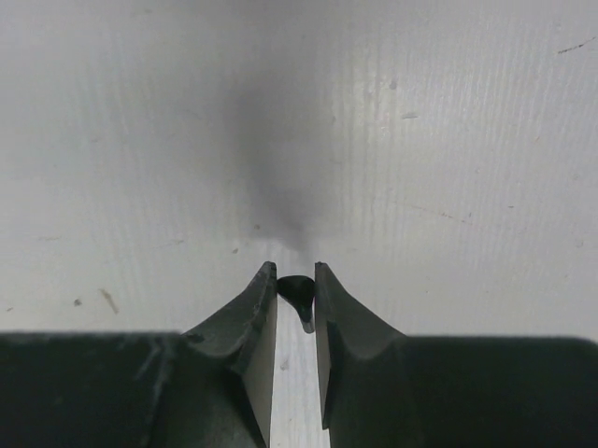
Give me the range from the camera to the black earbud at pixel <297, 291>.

Estimated at 14.4 cm.

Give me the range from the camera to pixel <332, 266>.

Estimated at 17.7 cm.

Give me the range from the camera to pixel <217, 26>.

Estimated at 13.3 cm.

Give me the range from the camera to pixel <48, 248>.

Estimated at 16.9 cm.

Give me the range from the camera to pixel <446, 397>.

Estimated at 3.1 cm.

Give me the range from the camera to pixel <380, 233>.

Estimated at 17.1 cm.

